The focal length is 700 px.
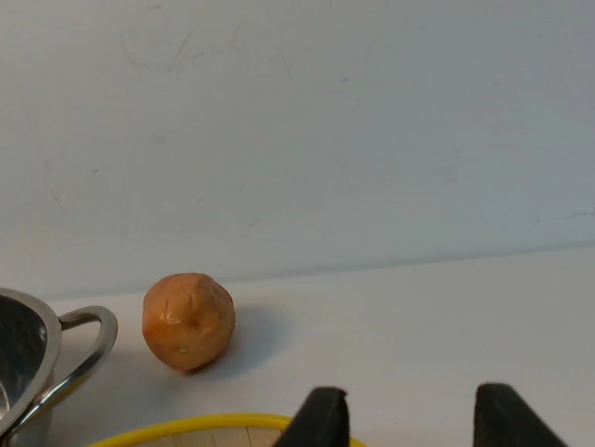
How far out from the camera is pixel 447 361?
45.7cm

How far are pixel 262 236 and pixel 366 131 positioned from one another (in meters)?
0.129

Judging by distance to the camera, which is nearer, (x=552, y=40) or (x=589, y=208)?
(x=552, y=40)

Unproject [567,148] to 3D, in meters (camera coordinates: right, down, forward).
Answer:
(0.216, -0.061, 0.544)

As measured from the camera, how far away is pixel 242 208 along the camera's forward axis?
60.1 cm

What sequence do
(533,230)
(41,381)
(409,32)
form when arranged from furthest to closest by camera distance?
(533,230), (409,32), (41,381)

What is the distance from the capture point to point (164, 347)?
1.561ft

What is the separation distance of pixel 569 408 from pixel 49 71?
1.481ft

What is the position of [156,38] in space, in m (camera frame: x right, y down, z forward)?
(-0.104, -0.139, 0.552)

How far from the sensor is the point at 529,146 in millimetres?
547

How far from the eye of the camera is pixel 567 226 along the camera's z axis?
0.572 metres

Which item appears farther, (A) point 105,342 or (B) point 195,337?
(B) point 195,337

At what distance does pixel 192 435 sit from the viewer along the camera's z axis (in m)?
0.355

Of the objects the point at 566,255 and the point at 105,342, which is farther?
the point at 566,255

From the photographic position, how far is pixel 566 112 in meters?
0.532

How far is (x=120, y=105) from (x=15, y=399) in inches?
9.20

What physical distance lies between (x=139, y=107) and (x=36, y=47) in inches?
3.30

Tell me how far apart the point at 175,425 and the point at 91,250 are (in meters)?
0.309

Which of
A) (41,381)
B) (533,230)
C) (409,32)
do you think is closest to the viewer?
(41,381)

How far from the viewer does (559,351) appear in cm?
44.3

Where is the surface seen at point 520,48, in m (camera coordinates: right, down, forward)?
(0.168, -0.132, 0.518)

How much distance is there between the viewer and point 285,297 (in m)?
0.576

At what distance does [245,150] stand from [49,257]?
0.204 meters
